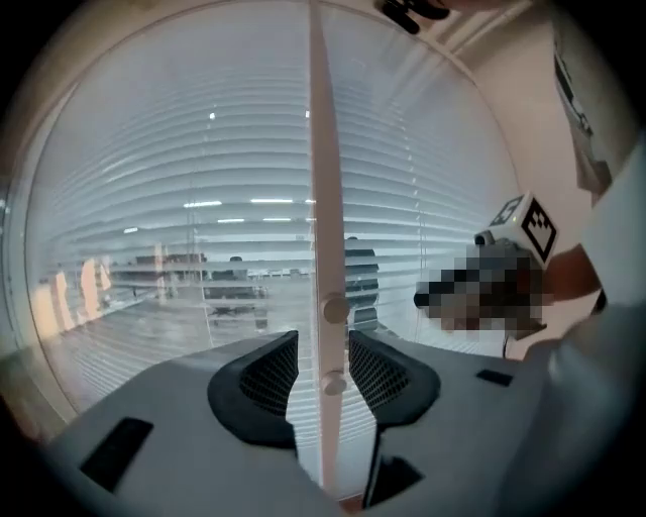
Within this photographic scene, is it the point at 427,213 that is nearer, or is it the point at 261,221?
the point at 261,221

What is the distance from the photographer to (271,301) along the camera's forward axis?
0.582 feet

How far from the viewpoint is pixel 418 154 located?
0.24 metres

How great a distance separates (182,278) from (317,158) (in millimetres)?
218

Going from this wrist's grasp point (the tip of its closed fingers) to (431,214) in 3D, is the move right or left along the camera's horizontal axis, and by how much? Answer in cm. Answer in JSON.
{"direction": "right", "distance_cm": 19.3}

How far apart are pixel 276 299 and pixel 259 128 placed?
22.9cm

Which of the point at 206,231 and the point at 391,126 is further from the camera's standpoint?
the point at 391,126

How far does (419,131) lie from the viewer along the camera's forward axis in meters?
0.24

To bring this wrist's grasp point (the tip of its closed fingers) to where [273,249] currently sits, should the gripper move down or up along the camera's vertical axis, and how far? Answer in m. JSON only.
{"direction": "up", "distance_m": 0.063}

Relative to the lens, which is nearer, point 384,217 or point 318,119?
point 318,119

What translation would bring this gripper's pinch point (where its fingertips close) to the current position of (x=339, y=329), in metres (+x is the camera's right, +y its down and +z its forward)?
(0.012, 0.034, 0.066)

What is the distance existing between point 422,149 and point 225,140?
1.138 feet

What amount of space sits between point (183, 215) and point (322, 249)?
177 millimetres

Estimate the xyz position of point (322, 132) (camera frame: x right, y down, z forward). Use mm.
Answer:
(-1, -157, 160)

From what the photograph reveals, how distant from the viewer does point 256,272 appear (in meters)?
0.17

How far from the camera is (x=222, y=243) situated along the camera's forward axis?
0.16 m

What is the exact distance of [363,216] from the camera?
209 mm

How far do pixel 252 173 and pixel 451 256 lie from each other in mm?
386

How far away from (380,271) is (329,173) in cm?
15.3

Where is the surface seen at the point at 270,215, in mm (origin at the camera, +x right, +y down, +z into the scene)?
(-64, -51, 172)

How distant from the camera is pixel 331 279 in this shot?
0.17m

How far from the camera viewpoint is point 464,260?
28.2cm

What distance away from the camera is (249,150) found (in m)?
0.16

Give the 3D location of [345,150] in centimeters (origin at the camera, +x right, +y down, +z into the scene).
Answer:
(3.2, -15.8, 19.6)

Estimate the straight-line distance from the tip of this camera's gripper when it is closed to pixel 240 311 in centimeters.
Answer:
12.5
